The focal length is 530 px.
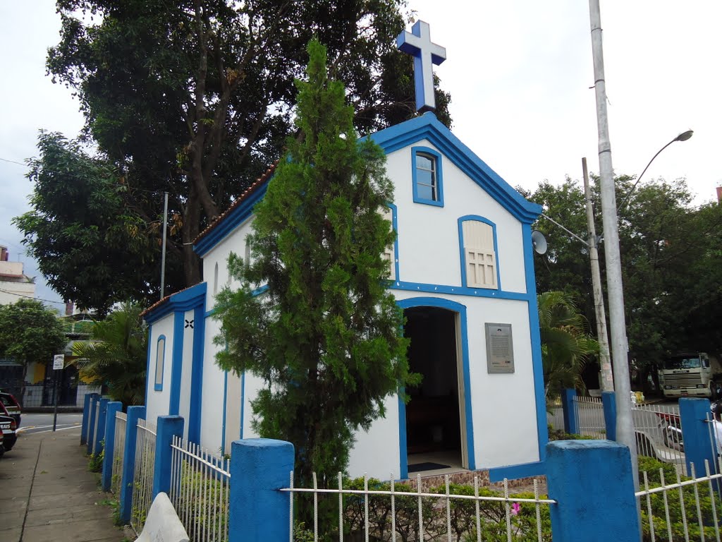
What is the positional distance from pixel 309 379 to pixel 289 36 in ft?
59.6

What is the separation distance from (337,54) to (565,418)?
15867mm

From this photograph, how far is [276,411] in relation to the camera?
5.55 metres

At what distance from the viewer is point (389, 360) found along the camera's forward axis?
534 centimetres

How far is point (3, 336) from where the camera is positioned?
29625 mm

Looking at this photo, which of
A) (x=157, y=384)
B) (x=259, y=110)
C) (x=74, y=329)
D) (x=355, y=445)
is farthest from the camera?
(x=74, y=329)

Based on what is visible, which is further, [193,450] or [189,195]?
[189,195]

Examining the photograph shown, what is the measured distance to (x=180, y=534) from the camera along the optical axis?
4.34 metres

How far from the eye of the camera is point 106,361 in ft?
52.6

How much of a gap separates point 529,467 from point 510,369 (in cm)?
180

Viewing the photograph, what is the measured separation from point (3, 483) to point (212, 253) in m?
6.30

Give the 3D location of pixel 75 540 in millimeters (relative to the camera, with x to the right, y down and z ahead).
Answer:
(-3692, 3482, 6867)

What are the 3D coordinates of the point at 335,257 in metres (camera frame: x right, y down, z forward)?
(-0.27, -0.14, 5.56)

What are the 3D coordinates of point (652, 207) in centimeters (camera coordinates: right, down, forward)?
(1534, -332, 2791)

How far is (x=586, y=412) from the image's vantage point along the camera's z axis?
13617 mm

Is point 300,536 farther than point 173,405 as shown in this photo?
No

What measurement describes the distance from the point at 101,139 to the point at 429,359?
1400 centimetres

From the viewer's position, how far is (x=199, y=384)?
12.5 metres

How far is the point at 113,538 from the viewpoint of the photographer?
6926mm

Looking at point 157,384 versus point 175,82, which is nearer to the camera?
point 157,384

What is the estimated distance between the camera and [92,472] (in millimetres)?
11742

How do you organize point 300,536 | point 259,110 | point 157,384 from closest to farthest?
point 300,536 < point 157,384 < point 259,110

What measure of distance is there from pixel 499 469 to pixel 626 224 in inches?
915
